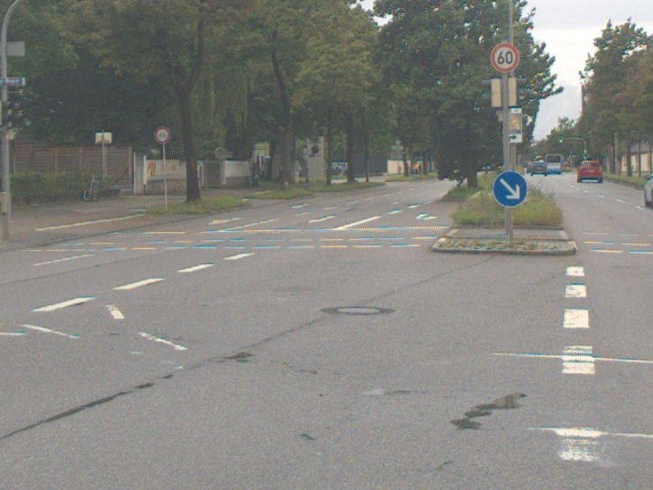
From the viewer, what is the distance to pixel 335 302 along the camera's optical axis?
51.8ft

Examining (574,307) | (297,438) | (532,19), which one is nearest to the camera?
(297,438)

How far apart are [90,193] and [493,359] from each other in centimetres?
4979

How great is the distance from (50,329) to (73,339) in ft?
3.17

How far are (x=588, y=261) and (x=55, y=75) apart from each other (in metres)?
50.2

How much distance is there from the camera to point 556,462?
7.55 m

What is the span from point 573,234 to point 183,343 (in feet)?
62.3

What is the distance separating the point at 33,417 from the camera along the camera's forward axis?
8.89 m

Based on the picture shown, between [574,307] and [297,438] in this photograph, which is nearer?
[297,438]

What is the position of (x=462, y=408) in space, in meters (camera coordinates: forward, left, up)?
(9.03, -0.83, -0.96)

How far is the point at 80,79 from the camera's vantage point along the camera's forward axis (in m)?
68.2

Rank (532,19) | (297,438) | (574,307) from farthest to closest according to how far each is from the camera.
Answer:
(532,19)
(574,307)
(297,438)

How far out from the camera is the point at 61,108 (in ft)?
227

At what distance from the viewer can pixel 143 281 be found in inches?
784

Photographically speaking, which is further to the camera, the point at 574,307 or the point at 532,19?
the point at 532,19

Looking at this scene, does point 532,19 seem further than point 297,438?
Yes

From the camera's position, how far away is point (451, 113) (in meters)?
59.0

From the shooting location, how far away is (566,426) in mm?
8589

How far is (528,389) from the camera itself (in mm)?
9945

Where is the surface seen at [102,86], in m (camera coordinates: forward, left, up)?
(68.52, 10.79, 7.26)

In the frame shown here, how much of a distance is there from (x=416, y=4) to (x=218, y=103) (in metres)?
18.1

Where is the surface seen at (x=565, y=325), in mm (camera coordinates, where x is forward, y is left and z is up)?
(13701, -2231, -715)

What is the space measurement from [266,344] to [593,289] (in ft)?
21.3
